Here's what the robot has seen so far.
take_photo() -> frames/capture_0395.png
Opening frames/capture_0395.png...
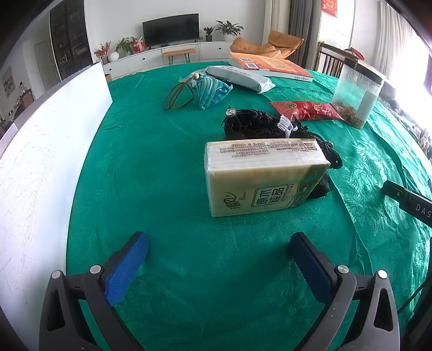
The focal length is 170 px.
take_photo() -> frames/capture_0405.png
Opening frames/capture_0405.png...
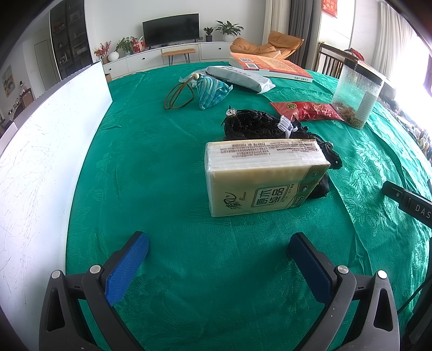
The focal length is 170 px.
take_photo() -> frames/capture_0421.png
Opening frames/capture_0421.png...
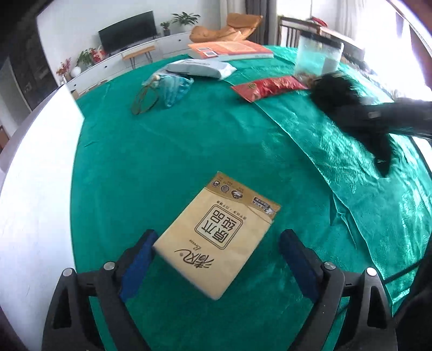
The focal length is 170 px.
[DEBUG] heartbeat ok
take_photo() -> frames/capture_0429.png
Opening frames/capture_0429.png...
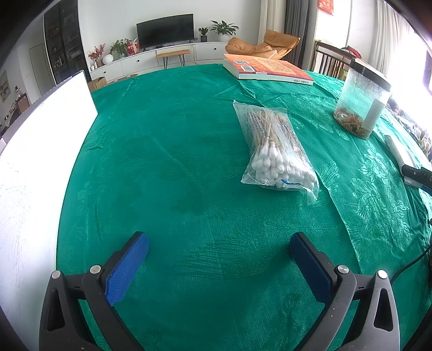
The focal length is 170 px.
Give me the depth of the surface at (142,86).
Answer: 11.6 inches.
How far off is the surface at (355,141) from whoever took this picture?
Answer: 7.4 inches.
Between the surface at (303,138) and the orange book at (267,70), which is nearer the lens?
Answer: The surface at (303,138).
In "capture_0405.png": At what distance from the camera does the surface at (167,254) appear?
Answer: 4.1 inches.
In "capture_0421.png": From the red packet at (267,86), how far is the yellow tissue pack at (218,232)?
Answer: 8.2 inches.
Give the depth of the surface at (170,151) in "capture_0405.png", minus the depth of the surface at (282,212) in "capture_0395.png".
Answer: 1.6 inches.
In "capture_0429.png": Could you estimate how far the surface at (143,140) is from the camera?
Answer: 7.0 inches.
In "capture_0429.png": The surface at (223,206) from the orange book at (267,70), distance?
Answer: 13.4 inches.
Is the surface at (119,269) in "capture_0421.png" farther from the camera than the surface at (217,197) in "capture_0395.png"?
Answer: Nope.
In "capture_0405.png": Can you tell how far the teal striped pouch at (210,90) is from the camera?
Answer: 7.9 inches.
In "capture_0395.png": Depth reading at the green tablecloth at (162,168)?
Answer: 6.0 inches.
